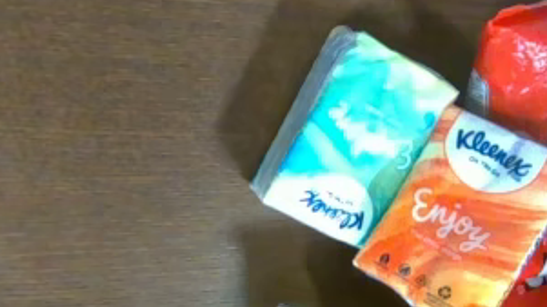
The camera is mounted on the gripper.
> Along the viewing direction, how far away is the teal tissue pack at pixel [375, 97]?
A) 0.224 m
B) 0.108 m
A
> Can you estimate how wide the orange Kleenex pack at pixel [451, 242] actually is?
A) 0.172 m
B) 0.094 m
C) 0.051 m
D) 0.315 m
C
> Measured side to side, is the teal tissue pack at pixel [375, 97] larger than 0.1 m?
A) No
B) Yes
A
> What's the camera's distance to the orange Kleenex pack at pixel [451, 242]?
A) 0.141 m
B) 0.219 m
B
> What would a ruler say the teal tissue pack at pixel [375, 97] is, lengthwise?
A) 0.041 m
B) 0.073 m
B
